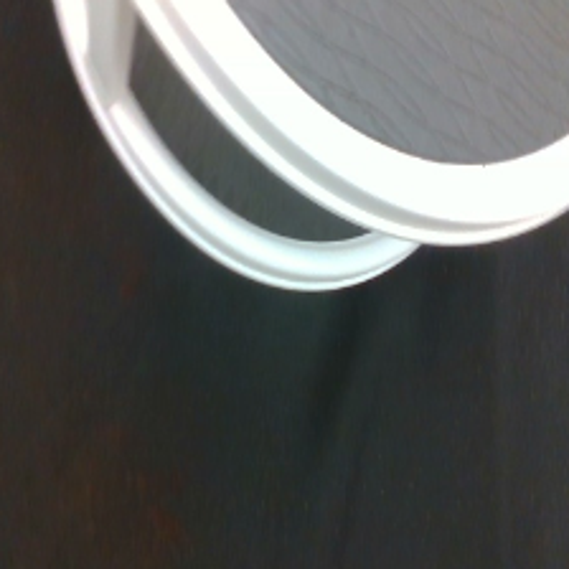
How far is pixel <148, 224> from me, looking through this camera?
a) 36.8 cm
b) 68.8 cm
a
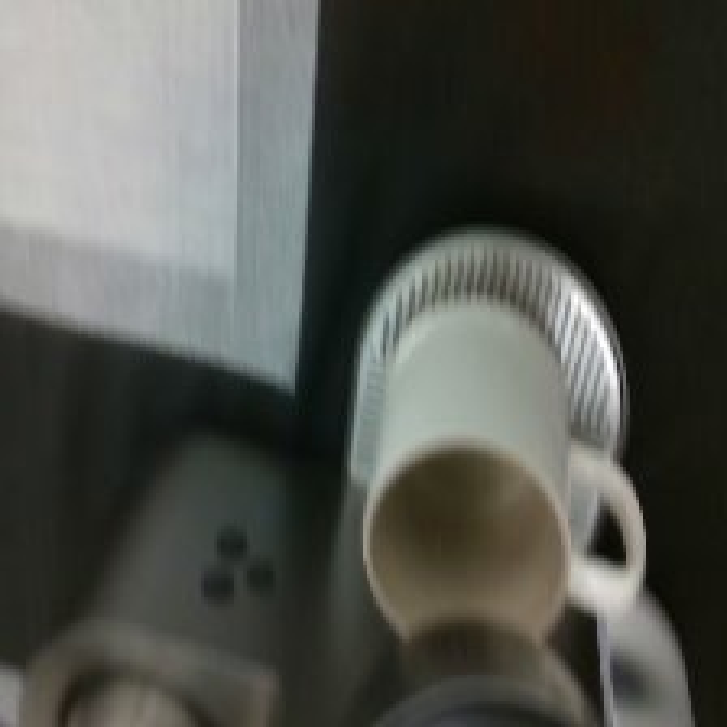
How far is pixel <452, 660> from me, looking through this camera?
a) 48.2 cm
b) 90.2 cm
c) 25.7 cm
c
